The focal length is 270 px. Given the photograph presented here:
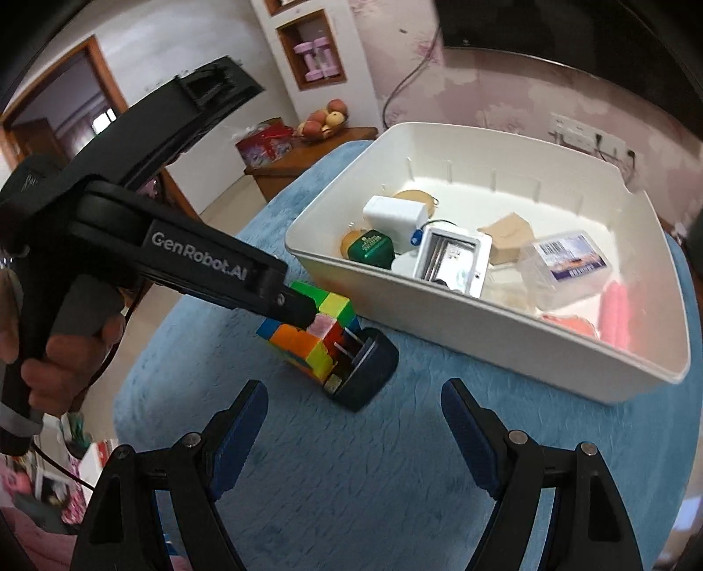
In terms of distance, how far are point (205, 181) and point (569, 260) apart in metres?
2.31

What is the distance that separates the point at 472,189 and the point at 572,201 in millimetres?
134

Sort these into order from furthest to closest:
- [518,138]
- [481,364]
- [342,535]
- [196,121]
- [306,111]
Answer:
[306,111], [518,138], [481,364], [342,535], [196,121]

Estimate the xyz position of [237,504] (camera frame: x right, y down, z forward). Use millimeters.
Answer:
(-98, 161, 167)

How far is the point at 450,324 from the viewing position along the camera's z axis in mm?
161

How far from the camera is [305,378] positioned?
0.722ft

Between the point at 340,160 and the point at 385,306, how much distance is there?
0.36 meters

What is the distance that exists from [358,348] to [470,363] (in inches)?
3.46

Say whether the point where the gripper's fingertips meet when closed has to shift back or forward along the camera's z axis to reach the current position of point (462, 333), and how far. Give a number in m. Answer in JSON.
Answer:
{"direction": "forward", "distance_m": 0.032}

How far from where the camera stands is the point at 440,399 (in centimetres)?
18.4

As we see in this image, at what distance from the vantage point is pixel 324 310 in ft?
0.61

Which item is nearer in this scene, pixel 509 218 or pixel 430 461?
pixel 430 461

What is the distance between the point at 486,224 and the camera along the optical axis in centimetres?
26.3

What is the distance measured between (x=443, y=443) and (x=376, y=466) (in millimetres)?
49

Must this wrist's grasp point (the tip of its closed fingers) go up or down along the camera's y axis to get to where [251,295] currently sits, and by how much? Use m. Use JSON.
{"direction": "up", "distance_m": 0.041}

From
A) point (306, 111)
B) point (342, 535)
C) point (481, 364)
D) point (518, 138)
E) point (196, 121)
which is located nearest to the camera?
point (196, 121)

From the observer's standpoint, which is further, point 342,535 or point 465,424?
point 342,535

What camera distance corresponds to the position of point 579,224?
0.23m

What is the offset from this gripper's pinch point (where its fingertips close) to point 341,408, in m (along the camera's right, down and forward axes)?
(-0.012, 0.039, 0.069)

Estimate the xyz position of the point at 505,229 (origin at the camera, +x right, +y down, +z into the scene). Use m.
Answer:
(0.142, -0.076, 0.220)

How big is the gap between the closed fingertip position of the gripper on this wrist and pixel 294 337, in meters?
0.07

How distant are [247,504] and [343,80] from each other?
4.325ft

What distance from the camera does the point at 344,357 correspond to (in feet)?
0.61

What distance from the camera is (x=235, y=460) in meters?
0.07

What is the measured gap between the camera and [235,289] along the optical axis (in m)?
0.08

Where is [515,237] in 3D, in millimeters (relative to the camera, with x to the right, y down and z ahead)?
(148, -68, 214)
